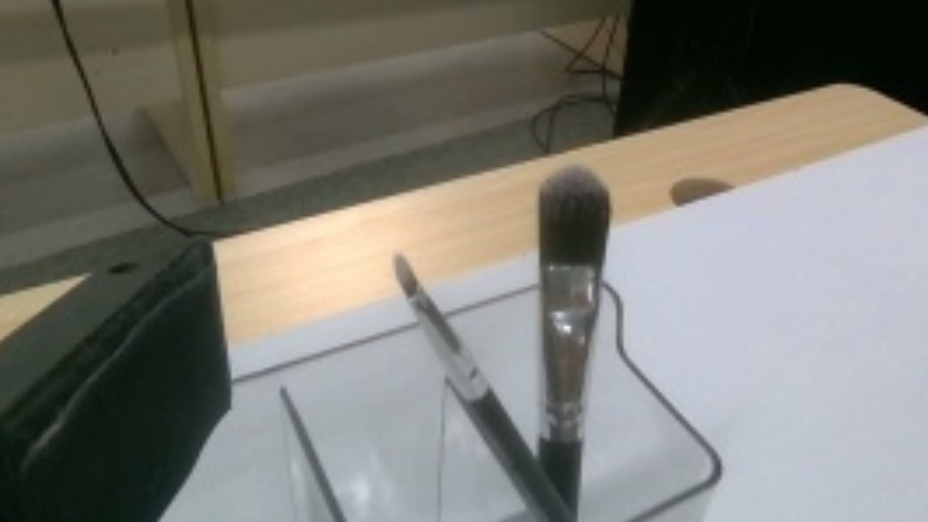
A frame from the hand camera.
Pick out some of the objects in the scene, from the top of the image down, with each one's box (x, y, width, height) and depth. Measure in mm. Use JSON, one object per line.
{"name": "black cable", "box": [529, 18, 94, 136], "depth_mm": 1970}
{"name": "makeup brush", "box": [539, 165, 70, 346], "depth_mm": 188}

